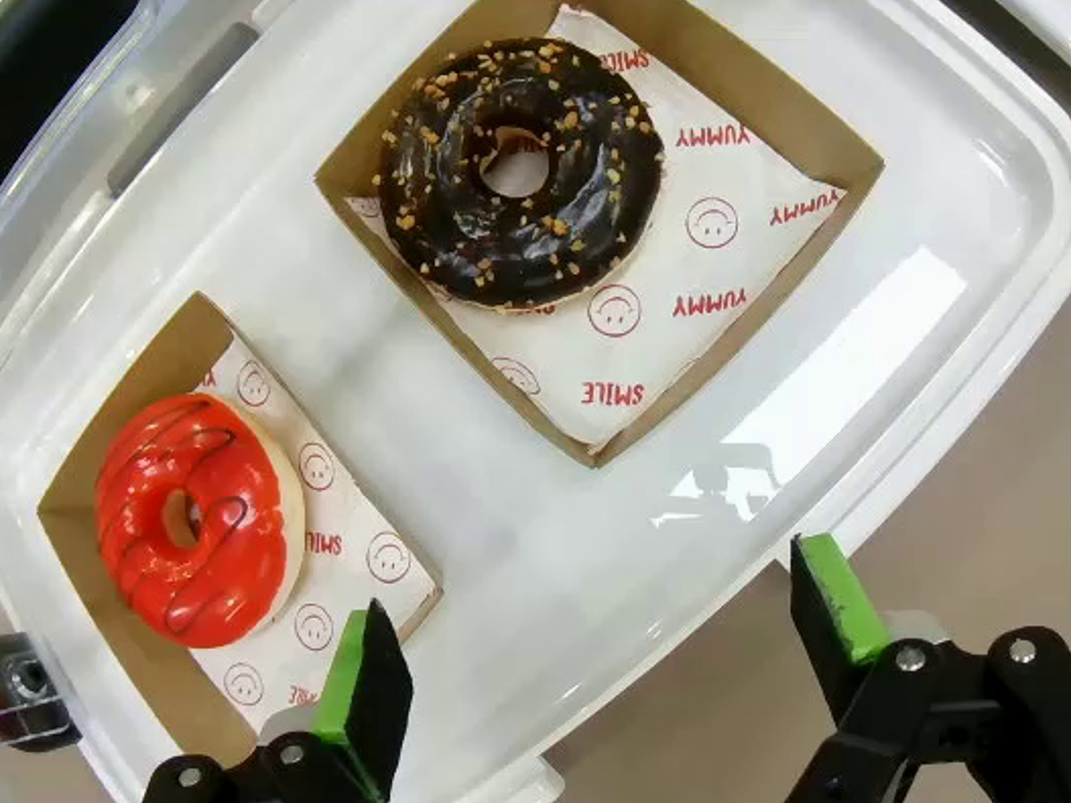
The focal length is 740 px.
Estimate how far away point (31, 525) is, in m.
0.28
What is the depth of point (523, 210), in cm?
22.6
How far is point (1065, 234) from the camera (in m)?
0.20
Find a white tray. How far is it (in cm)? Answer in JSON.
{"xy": [582, 572], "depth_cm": 23.4}
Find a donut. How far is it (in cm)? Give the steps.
Pixel: (496, 251)
Opposite edges: (389, 233), (647, 112)
Apparent size = √((647 − 389)² + (233 − 112)²) = 285 px
Physical size ≈ 9.2 cm
Depth = focal length × physical size ÷ apparent size = 740 × 9.2 ÷ 285 = 23.9 cm
